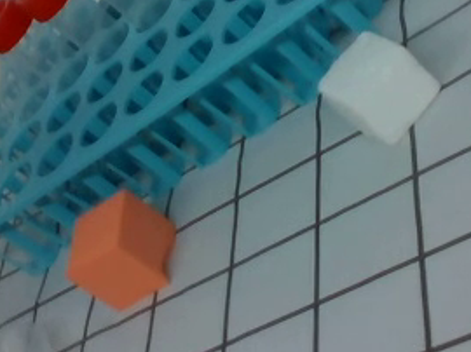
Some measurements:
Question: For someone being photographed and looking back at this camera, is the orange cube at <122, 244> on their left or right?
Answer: right

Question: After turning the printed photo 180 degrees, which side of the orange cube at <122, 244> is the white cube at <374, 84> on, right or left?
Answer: left

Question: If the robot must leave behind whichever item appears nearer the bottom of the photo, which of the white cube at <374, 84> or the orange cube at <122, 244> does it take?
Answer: the white cube

